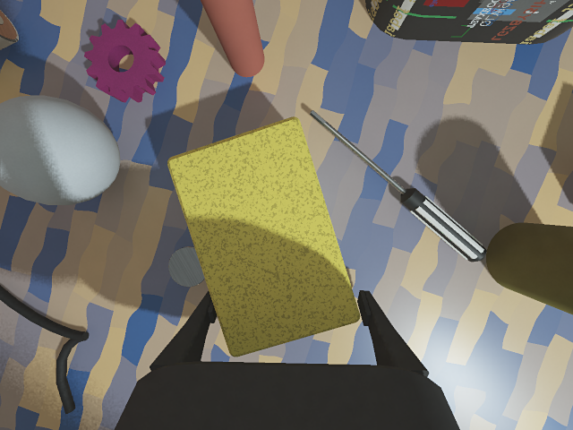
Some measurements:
Move the end effector until it points at the cylinder located at (x=237, y=34) — how far in each direction, sideways and vertical?
Answer: 1 inch to the left and 5 inches up
How far back from the lens is the sponge located at (x=264, y=237)?
Answer: 5 inches
What's the left-right separation from the fingertips to the ball located at (x=55, y=150)?
Answer: 4 inches to the left
Is the gear located at (x=113, y=55) less than 12 inches from the gripper's fingertips? Answer yes or no.
Answer: yes
How should the jaws travel relative to themselves to get to the screwdriver located at (x=422, y=207)?
Answer: 3 inches to the right, 2 inches up and 1 inch forward
Identify whether the sponge located at (x=264, y=237) is left or right of the gripper in the image.
Answer: left
Euclidean distance, fingertips → pixel (x=365, y=240)?
Answer: 2 inches
From the gripper's perspective, how far above or below its aim is the ball located at (x=55, y=150)?
Answer: 3 inches up
